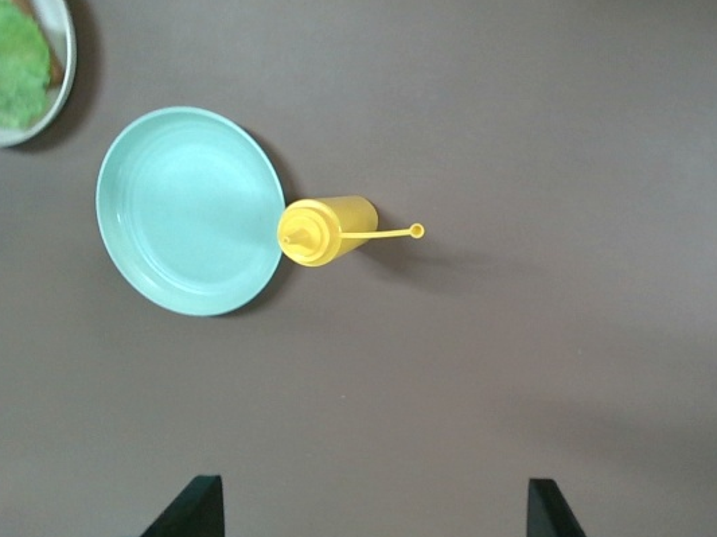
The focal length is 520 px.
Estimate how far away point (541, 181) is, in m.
0.468
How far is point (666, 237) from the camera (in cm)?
46.3
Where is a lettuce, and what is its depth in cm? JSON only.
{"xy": [15, 53], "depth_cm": 48.6}
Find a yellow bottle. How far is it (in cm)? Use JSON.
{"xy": [318, 230], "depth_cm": 35.8}
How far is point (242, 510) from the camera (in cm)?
60.0
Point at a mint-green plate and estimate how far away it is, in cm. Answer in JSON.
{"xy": [189, 201], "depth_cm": 52.2}
